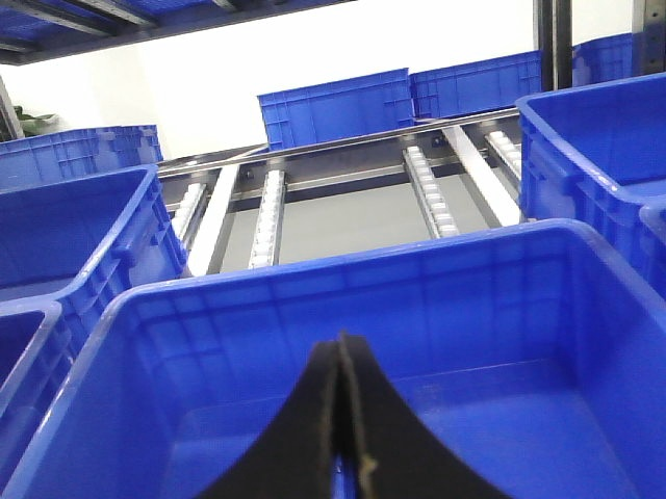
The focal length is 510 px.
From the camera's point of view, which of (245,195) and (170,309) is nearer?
(170,309)

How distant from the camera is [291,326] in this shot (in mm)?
497

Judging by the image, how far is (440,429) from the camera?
48.4 cm

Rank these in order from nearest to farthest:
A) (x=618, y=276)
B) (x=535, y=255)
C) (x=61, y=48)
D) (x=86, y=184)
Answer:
(x=618, y=276), (x=535, y=255), (x=86, y=184), (x=61, y=48)

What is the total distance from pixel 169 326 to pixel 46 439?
162 mm

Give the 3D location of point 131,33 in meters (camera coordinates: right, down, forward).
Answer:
(-0.762, -0.784, 1.987)

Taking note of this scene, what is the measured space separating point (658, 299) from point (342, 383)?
342 mm

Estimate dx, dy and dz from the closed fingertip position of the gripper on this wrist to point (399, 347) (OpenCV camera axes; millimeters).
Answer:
(66, 79, 398)

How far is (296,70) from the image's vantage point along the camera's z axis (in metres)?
2.099

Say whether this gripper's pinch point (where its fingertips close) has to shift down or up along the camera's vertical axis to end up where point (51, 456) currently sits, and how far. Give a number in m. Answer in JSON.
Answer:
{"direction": "down", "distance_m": 0.111}

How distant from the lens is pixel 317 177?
1.139 metres

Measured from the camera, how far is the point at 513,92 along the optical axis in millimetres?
1814

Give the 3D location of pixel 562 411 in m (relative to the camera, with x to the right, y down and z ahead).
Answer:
(0.215, 0.160, 0.477)

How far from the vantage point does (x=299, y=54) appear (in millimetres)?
2077

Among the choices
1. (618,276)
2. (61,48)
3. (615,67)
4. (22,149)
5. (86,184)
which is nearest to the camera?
(618,276)

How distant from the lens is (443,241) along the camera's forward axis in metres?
0.462

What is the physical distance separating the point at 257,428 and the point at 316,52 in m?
1.820

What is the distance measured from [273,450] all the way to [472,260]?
16.36 inches

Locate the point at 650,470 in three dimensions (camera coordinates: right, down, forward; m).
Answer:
(0.232, 0.169, 0.372)

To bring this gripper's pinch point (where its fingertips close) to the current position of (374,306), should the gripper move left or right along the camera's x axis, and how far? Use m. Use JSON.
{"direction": "right", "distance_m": 0.039}

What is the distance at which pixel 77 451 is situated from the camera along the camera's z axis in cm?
36.5

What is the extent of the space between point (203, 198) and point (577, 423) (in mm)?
830

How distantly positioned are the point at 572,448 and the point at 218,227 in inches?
24.90

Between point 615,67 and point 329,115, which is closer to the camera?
point 329,115

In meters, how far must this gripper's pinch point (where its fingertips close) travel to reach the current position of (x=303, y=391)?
0.029

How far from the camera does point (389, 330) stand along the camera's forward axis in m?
0.502
